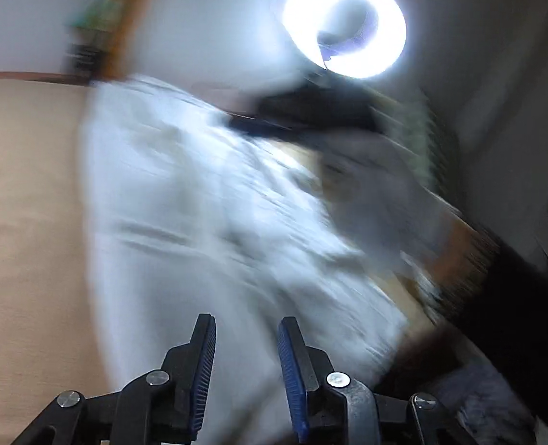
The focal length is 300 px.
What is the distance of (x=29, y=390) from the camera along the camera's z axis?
100 millimetres

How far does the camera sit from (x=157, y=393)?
6.3cm

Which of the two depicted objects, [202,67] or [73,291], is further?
[202,67]

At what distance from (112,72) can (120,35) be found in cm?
7.8

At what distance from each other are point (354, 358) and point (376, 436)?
0.780 feet

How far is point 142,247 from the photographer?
0.205 m

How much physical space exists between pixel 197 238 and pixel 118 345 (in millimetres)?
130

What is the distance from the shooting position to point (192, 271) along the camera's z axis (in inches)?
8.63

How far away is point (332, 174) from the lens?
25.7 centimetres

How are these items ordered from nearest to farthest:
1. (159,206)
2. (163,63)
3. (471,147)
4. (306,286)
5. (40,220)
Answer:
(40,220)
(159,206)
(306,286)
(163,63)
(471,147)

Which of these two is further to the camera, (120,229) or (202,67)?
(202,67)

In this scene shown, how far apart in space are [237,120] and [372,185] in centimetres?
16.5

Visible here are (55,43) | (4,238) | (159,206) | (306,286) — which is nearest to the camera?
(4,238)

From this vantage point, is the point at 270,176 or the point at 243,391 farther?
the point at 270,176

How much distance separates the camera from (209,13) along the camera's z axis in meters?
0.507

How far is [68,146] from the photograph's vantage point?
0.269 meters

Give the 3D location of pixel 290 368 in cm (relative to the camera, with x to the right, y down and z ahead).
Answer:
(0.6, 4.5, 8.5)

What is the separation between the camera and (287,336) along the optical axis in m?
0.100

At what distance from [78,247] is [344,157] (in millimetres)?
232

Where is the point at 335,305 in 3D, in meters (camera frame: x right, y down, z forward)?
(0.068, 0.088, 0.305)

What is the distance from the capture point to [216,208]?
31.9 centimetres

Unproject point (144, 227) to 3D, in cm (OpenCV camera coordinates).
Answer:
(-10.3, 0.3, 22.1)

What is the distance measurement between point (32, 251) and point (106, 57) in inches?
17.71
